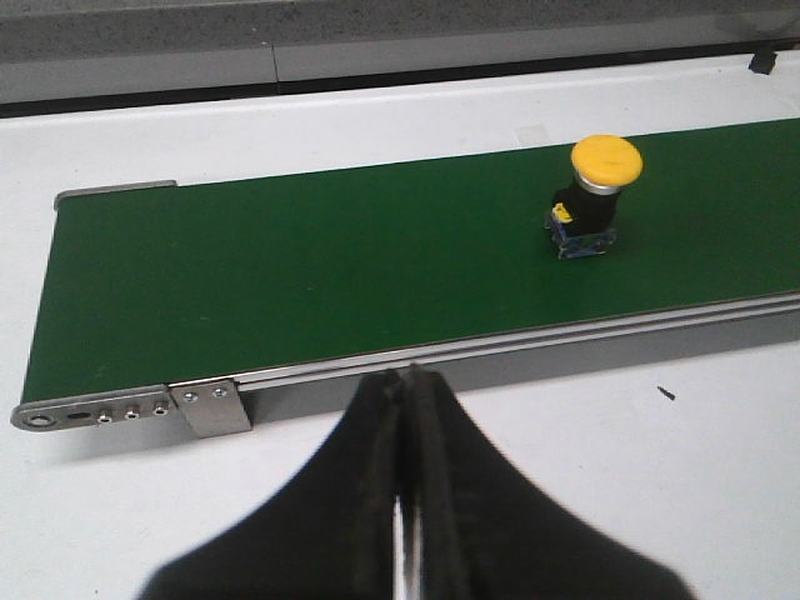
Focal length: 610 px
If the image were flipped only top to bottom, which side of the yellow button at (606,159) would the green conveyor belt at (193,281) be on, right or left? left
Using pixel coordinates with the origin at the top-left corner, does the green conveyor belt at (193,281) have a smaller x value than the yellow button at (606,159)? yes
